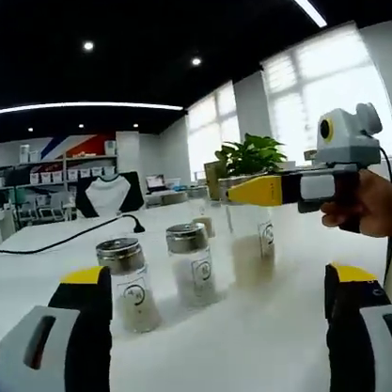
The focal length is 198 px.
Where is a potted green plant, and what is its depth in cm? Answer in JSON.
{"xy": [249, 155], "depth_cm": 100.7}
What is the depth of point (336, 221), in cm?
19.6
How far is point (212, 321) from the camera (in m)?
0.157
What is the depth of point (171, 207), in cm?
114.5
